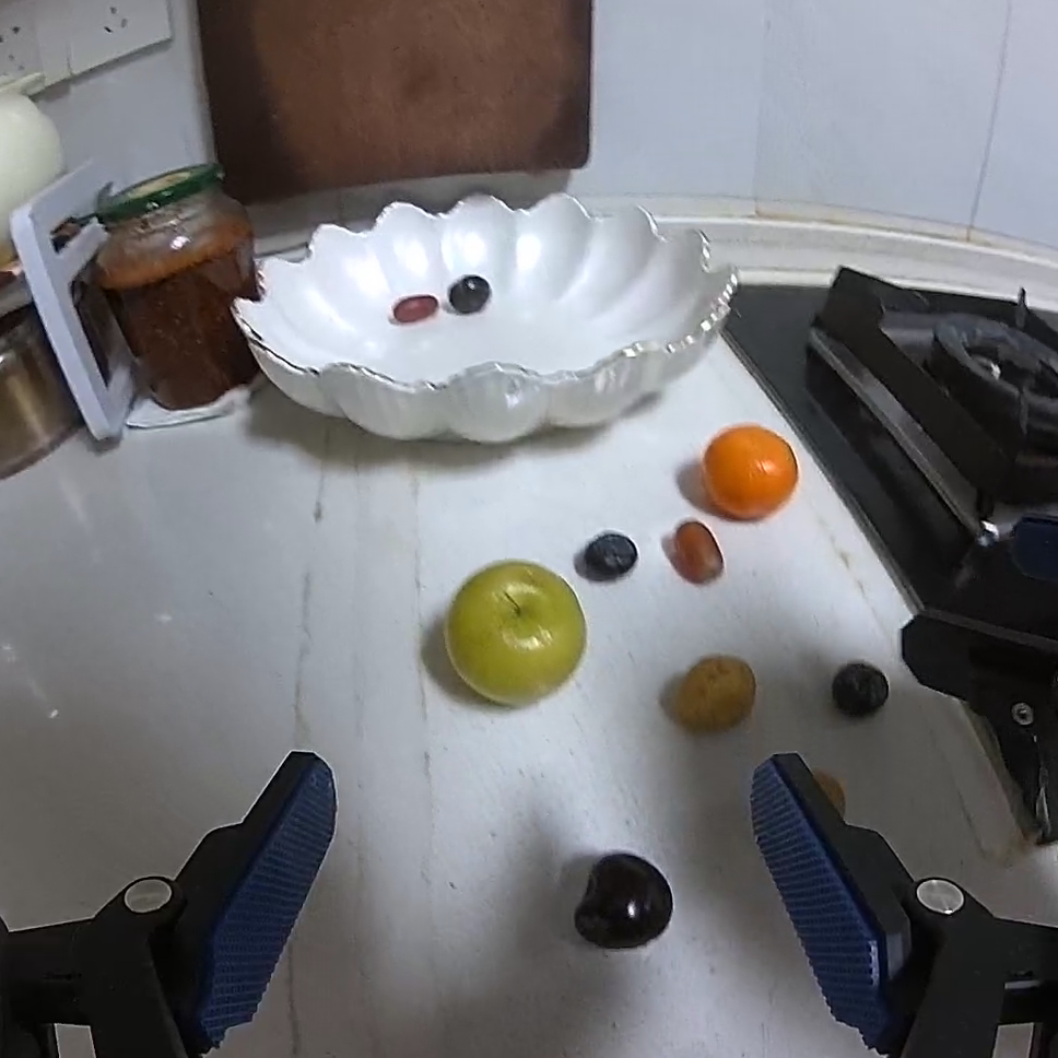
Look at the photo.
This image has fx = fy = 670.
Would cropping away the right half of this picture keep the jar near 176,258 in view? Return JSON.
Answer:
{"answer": "yes"}
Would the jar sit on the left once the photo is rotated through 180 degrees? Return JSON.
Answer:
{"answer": "no"}
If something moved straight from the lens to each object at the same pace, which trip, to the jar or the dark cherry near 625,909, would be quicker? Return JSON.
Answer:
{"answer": "the dark cherry"}
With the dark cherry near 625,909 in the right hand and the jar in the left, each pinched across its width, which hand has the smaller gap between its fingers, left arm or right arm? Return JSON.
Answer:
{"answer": "right arm"}
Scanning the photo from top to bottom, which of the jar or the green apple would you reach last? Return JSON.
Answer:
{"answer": "the green apple"}
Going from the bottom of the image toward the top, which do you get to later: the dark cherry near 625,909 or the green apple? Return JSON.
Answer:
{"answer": "the green apple"}
